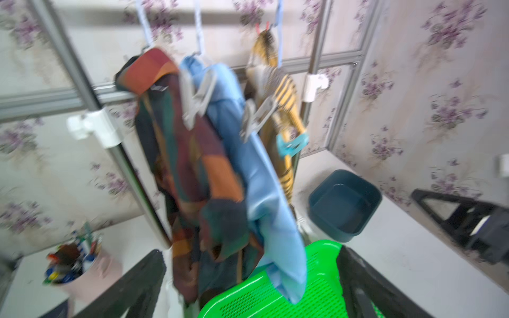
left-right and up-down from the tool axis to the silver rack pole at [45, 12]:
20cm to the left and 13cm up.
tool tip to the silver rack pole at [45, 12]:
28cm.
